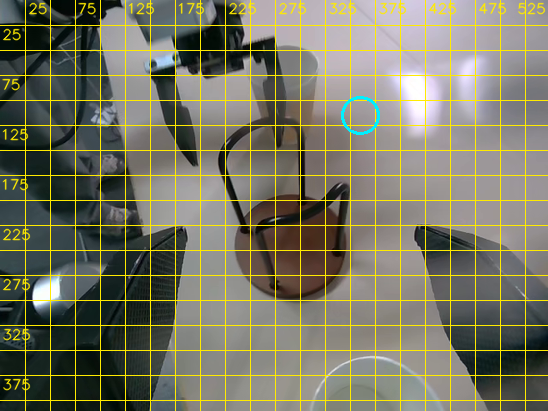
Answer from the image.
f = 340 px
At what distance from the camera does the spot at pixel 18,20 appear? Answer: roughly 0.275 metres
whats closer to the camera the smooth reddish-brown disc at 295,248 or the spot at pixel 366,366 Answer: the spot at pixel 366,366
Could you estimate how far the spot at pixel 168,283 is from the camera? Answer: roughly 0.087 metres
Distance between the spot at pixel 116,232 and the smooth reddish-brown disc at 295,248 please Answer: roughly 1.104 metres
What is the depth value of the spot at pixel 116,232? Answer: roughly 1.246 metres
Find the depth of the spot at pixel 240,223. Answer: roughly 0.323 metres
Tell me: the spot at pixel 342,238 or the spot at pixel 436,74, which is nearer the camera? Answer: the spot at pixel 342,238
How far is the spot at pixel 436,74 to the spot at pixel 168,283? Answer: roughly 0.470 metres
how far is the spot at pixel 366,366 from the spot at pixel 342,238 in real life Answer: roughly 0.107 metres
